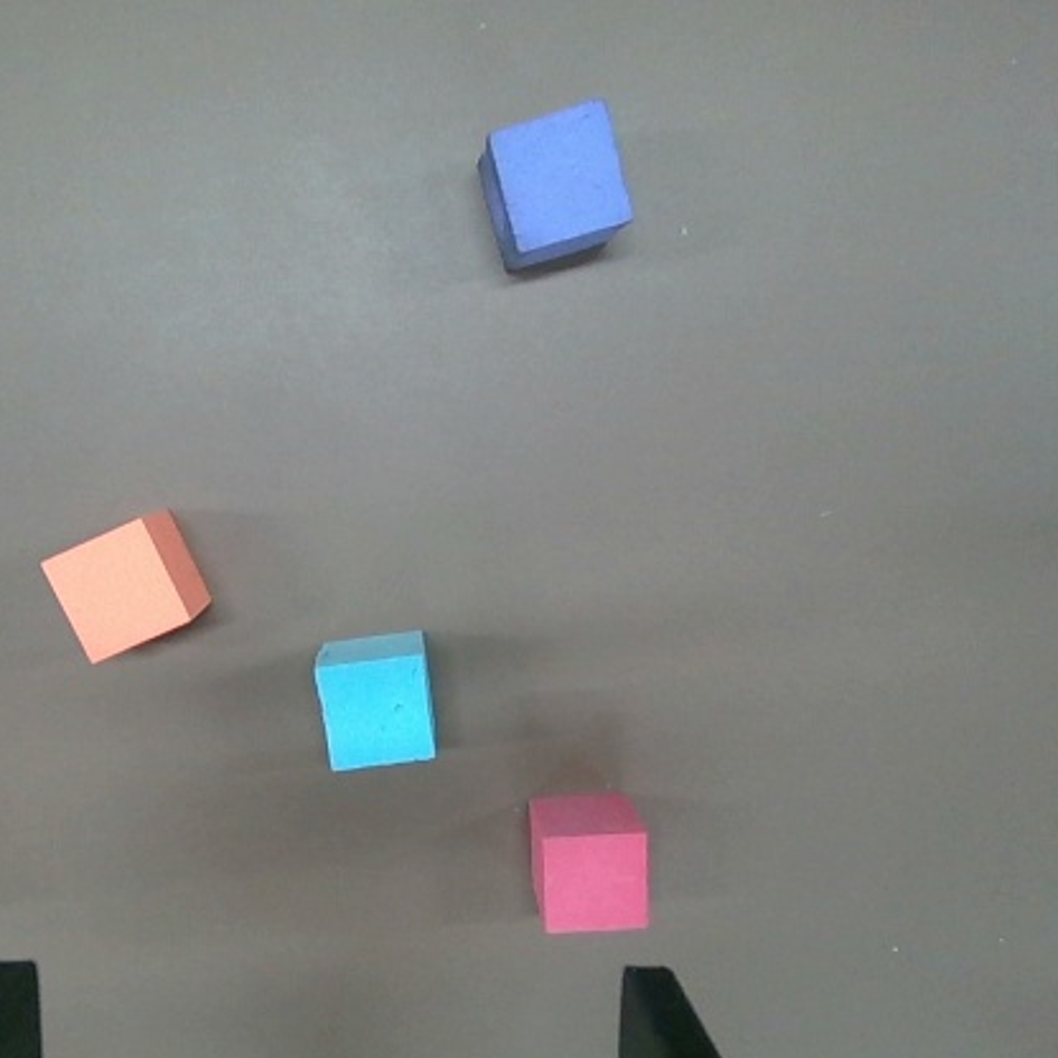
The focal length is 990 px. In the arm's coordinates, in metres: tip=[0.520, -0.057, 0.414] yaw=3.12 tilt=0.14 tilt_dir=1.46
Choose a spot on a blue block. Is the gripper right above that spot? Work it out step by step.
Blue block: at (375, 693)
Spot straight below the gripper: (387, 561)
Error right in the image ~ -0.007 m
Error up in the image ~ -0.058 m
Image right, in the arm's axes = (cos(yaw), sin(yaw)) = (cos(3.12), sin(3.12)) = (-1.000, 0.022)
Image up, in the arm's axes = (-sin(yaw), cos(yaw)) = (-0.022, -1.000)
Move = error right * image right + error up * image up = -0.007 * (-1.000, 0.022) + (-0.058) * (-0.022, -1.000) = (0.008, 0.058) m
Goal = tip + move = (0.520, -0.057) + (0.008, 0.058) = (0.528, 0.001) m
Distance to move = sqrt(0.008**2 + 0.058**2) = 0.059 m
Lined up (within 0.02 m)? 0.059 >= 0.02, so no
